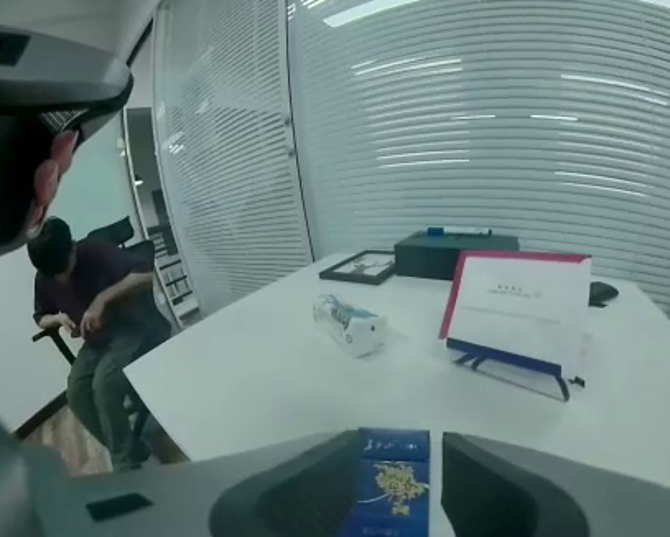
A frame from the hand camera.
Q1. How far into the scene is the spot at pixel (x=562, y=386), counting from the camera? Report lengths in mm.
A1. approx. 129 mm

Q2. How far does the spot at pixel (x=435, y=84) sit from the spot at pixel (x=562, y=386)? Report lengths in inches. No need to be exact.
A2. approx. 24 in

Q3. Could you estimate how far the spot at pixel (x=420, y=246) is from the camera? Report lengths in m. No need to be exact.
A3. approx. 0.45 m

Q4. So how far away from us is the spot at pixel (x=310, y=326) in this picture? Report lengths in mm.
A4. approx. 356 mm

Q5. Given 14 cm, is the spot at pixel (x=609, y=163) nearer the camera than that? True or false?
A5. false

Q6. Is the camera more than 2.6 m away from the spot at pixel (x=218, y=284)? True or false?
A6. false

